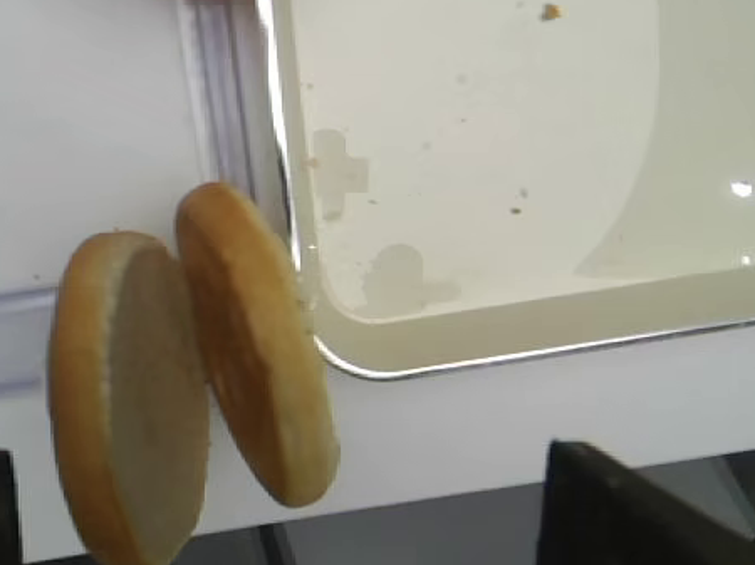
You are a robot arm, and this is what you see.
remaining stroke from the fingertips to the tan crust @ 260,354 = 6.6 centimetres
